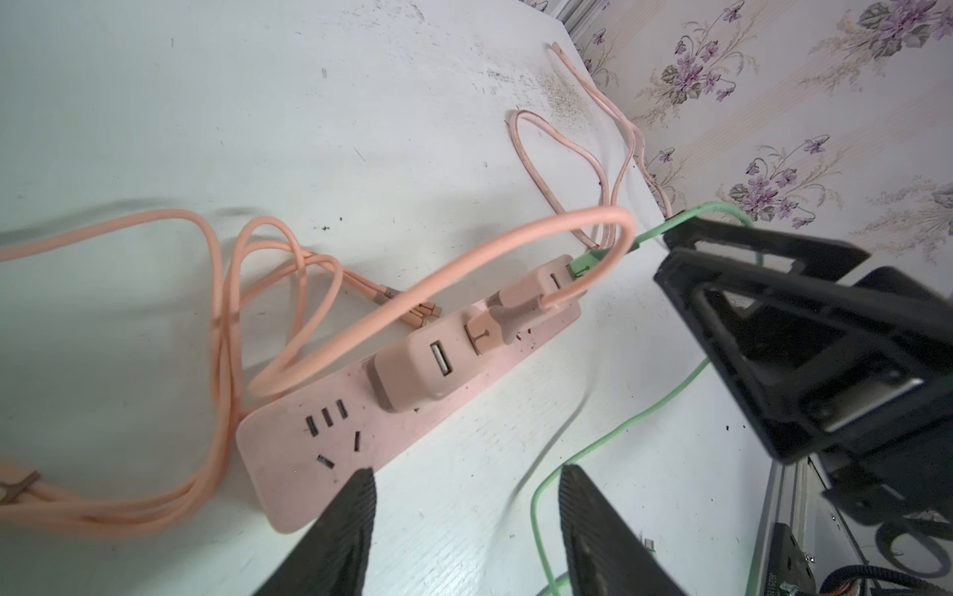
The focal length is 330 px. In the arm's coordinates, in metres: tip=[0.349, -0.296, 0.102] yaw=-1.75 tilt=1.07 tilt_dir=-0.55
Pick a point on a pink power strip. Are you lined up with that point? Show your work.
Pink power strip: at (325, 433)
Where the gripper would land, going straight down: (368, 483)
Error right in the picture ≈ -0.029 m
Error up in the picture ≈ 0.017 m
Picture right, in the arm's axes = (cos(yaw), sin(yaw)) = (cos(-1.75), sin(-1.75)) = (-0.178, -0.984)
Picture up, in the arm's axes = (-sin(yaw), cos(yaw)) = (0.984, -0.178)
Move = error right * picture right + error up * picture up = -0.029 * (-0.178, -0.984) + 0.017 * (0.984, -0.178) = (0.022, 0.026) m
Goal = tip + move = (0.349, -0.296) + (0.022, 0.026) = (0.371, -0.270) m
Distance to move = sqrt(0.022^2 + 0.026^2) = 0.034 m
Lined up (within 0.02 m)? 0.034 >= 0.02, so no
